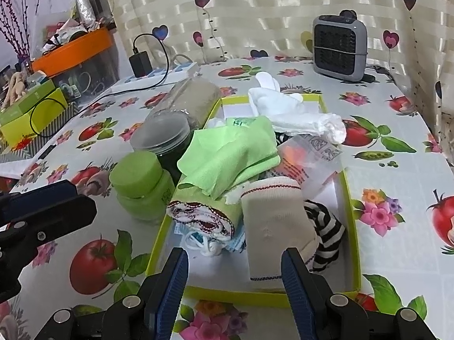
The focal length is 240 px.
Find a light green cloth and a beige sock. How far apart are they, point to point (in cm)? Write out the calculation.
Light green cloth: at (224, 157), depth ≈ 16.3 cm
Beige sock: at (276, 223), depth ≈ 14.9 cm
Difference in the image plane ≈ 5.4 cm
Depth difference = 16.3 − 14.9 = 1.4 cm
Straight-line distance = √(difference in the image plane² + depth difference²) = √(5.4² + 1.4²) = 5.6 cm
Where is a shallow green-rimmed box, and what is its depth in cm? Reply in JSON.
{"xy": [221, 278], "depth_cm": 18.8}
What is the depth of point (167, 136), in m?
0.249
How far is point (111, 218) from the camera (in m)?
0.259
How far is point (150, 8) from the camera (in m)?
0.502
